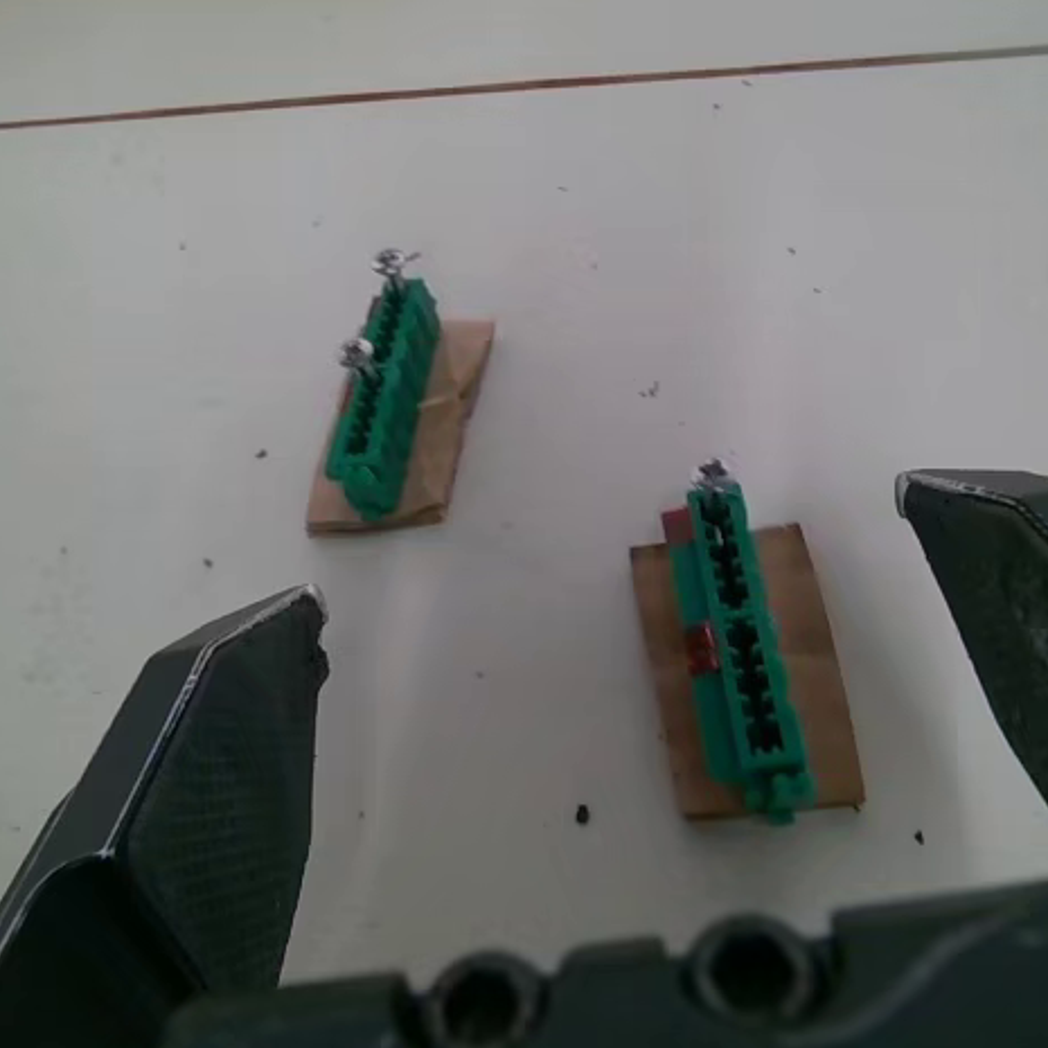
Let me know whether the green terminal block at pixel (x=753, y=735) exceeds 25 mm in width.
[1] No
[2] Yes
[1] No
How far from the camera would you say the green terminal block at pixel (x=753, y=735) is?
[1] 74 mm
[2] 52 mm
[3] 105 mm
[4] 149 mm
[3] 105 mm
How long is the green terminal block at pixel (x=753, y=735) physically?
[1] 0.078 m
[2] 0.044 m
[2] 0.044 m
